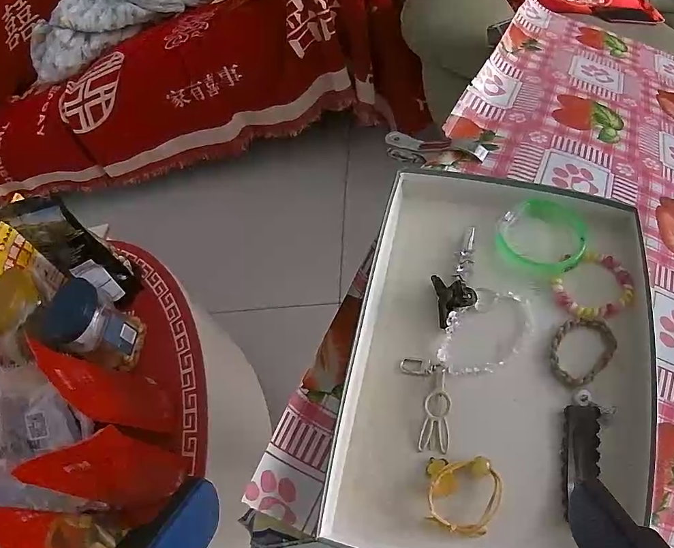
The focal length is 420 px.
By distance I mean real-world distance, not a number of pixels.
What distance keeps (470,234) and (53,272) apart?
602 millimetres

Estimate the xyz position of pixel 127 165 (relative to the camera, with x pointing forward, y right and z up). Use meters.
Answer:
(1.216, -0.678, 0.375)

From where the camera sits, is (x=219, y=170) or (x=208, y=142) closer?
(x=208, y=142)

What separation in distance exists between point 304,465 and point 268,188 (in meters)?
1.004

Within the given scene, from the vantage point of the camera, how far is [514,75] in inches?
18.20

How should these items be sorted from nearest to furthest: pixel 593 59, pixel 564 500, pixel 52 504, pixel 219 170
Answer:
pixel 564 500, pixel 52 504, pixel 593 59, pixel 219 170

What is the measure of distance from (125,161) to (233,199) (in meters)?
0.411

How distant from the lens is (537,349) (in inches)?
10.79

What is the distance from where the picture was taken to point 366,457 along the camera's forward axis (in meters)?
0.263

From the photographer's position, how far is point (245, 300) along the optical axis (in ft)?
3.328

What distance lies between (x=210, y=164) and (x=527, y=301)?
1.206 meters

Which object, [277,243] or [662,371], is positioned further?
[277,243]

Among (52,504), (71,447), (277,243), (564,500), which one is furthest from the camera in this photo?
(277,243)

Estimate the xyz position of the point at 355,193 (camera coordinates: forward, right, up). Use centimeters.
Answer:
(110.3, 4.5, 21.3)

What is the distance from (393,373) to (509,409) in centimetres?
8.6

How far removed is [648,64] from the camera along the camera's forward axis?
0.461 meters

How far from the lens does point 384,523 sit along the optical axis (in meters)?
0.237

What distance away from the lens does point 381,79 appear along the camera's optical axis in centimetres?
97.6

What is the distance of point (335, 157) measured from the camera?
118.5cm

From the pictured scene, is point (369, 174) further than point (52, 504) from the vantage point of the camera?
Yes

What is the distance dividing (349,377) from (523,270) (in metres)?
0.162

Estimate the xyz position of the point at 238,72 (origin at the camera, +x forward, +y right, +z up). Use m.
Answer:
(0.983, -0.262, 0.528)

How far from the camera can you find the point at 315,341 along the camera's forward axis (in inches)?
36.20
